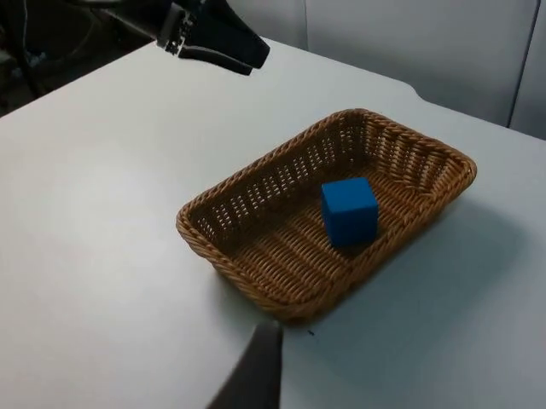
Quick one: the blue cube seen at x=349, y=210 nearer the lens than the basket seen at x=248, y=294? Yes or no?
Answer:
No
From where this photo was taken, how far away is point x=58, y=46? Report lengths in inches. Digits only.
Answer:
87.1
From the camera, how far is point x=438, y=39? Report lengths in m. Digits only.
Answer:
0.808
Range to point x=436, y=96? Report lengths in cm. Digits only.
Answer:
86.4
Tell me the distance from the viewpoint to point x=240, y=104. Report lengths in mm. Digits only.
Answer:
800
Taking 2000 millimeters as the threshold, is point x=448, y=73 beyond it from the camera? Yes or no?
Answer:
No
